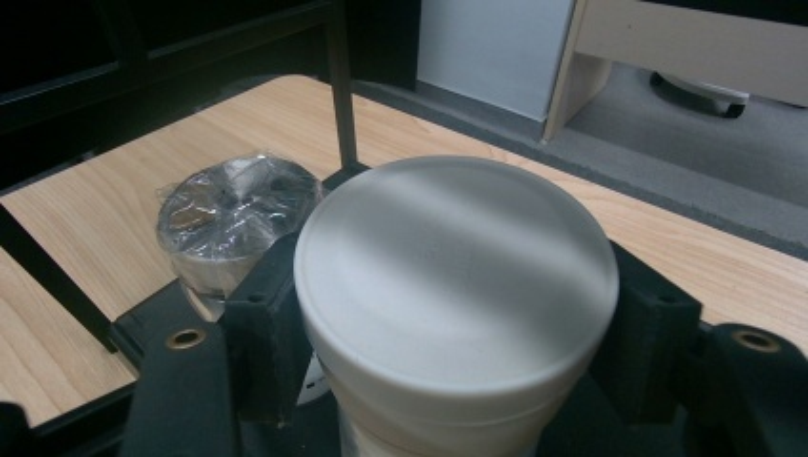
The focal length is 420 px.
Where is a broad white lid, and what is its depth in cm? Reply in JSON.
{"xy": [456, 269], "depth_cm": 7.7}
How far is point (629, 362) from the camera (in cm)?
7.7
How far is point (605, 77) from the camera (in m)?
1.873
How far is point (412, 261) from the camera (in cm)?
7.8
